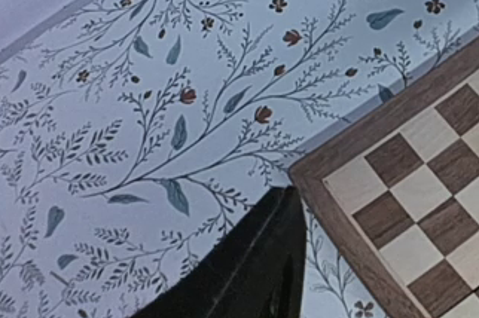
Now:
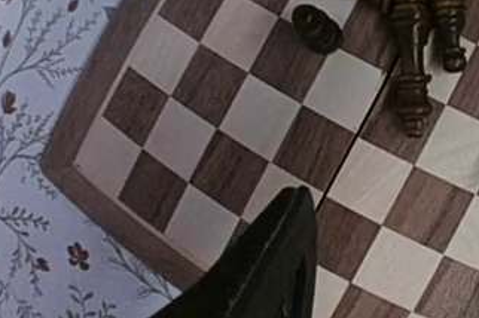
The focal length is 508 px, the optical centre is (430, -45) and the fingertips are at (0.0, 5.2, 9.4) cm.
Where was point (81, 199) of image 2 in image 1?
[317, 205]
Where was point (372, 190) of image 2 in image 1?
out of view
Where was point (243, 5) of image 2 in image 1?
out of view
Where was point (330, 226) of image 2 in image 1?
out of view
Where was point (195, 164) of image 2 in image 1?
[426, 213]
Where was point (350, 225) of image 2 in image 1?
out of view
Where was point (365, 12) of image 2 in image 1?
out of view
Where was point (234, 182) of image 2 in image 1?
[450, 233]
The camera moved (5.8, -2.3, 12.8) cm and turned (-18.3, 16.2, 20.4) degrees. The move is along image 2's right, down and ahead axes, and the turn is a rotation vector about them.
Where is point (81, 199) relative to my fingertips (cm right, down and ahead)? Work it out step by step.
Same point in image 1: (317, 205)
Lens distortion: too large to triangulate
Depth ≈ 19.4 cm
Right of the camera ≈ -17.7 cm
Down from the camera ≈ 12.4 cm
Offset = (right, down, depth) − fingertips = (-17.7, 12.4, 19.4) − (0.0, 5.2, 9.4) = (-17.7, 7.2, 10.0) cm
Between the fingers? no
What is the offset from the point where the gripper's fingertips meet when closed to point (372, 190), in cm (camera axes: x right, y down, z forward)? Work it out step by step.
Same point in image 1: out of view, so can't triangulate
Depth ≈ 20.3 cm
Right of the camera ≈ -2.5 cm
Down from the camera ≈ 10.2 cm
Offset = (right, down, depth) − fingertips = (-2.5, 10.2, 20.3) − (0.0, 5.2, 9.4) = (-2.5, 5.0, 10.9) cm
Between the fingers? no
